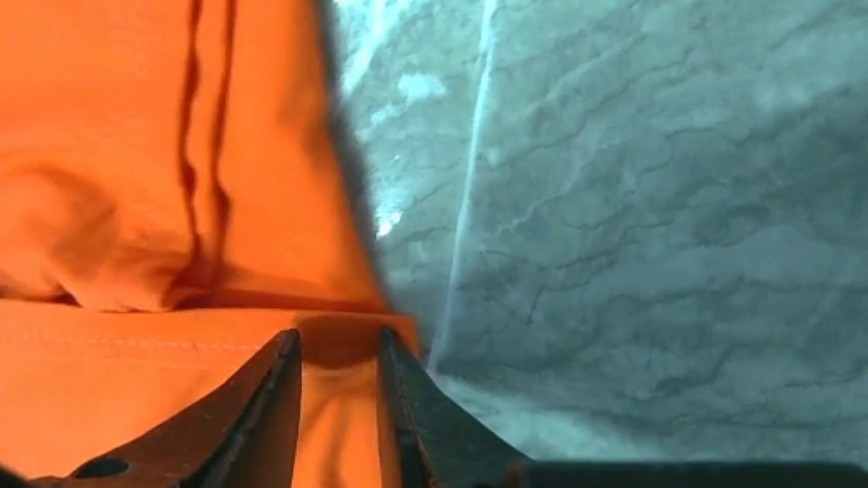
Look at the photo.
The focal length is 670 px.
Compute the distance from the fingertips to the orange cloth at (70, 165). A rough figure will do. Tell me briefly.
About 8 centimetres from the orange cloth.
